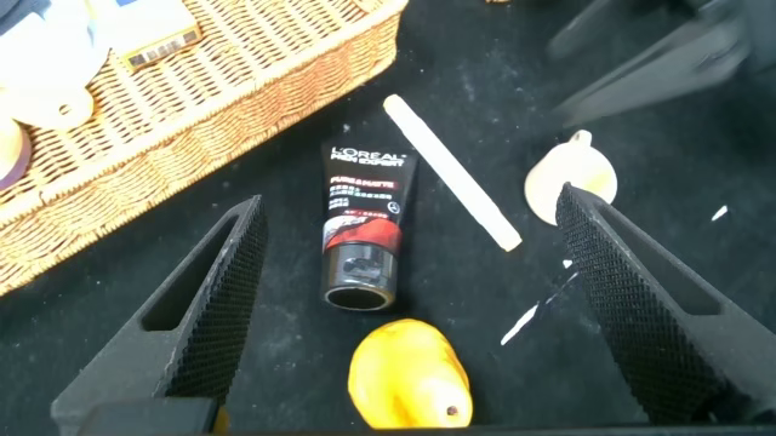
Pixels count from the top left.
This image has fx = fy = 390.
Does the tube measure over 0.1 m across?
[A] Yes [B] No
B
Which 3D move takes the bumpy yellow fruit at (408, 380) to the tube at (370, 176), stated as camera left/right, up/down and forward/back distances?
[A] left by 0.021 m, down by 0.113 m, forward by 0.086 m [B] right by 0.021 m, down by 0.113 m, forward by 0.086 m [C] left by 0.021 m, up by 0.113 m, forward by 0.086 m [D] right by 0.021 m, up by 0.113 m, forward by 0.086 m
C
